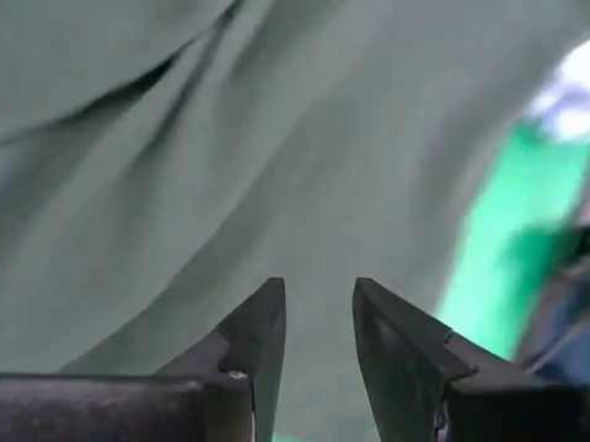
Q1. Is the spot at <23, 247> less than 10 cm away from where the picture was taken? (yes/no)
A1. No.

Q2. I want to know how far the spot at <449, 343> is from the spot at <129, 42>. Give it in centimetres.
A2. 19.7

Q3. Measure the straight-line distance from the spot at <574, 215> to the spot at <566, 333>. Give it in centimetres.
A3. 10.3

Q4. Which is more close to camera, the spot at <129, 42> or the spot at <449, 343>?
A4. spot at <449, 343>

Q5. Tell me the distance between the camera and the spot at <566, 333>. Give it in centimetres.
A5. 32.7

